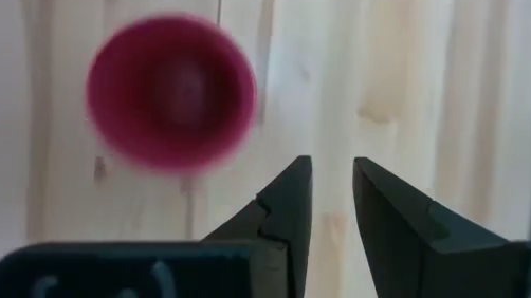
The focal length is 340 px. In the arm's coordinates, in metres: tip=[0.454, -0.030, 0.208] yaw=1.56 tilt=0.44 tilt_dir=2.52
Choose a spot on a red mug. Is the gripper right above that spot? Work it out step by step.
Red mug: at (206, 98)
Spot straight below the gripper: (256, 136)
Offset right in the picture ≈ -0.042 m
Offset up in the picture ≈ 0.032 m
Picture right, in the arm's axes = (cos(yaw), sin(yaw)) = (cos(1.56), sin(1.56)) = (0.011, 1.000)
Picture up, in the arm's axes = (-sin(yaw), cos(yaw)) = (-1.000, 0.011)
Move = offset right × picture right + offset up × picture up = -0.042 × (0.011, 1.000) + 0.032 × (-1.000, 0.011) = (-0.032, -0.042) m
Goal = tip + move = (0.454, -0.030) + (-0.032, -0.042) = (0.422, -0.072) m
Length of the move = √((-0.032)² + (-0.042)²) = 0.053 m
Lined up (within 0.02 m)? 0.053 ≥ 0.02, so no
